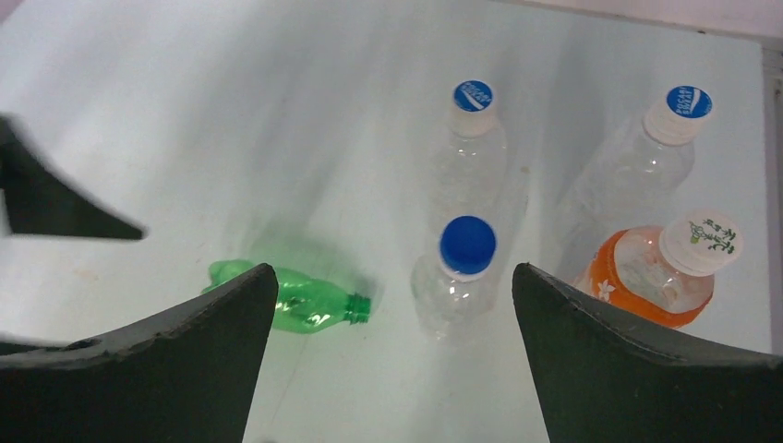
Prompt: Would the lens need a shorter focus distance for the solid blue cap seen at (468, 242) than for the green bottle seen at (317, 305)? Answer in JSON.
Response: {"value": "yes"}

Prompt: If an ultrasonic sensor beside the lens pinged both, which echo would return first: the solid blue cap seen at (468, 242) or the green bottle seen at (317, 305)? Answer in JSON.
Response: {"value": "the solid blue cap"}

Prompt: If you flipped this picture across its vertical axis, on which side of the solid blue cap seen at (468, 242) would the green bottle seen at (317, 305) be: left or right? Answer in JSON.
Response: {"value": "right"}

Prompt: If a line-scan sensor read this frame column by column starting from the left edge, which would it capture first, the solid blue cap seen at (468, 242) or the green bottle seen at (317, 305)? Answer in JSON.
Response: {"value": "the green bottle"}

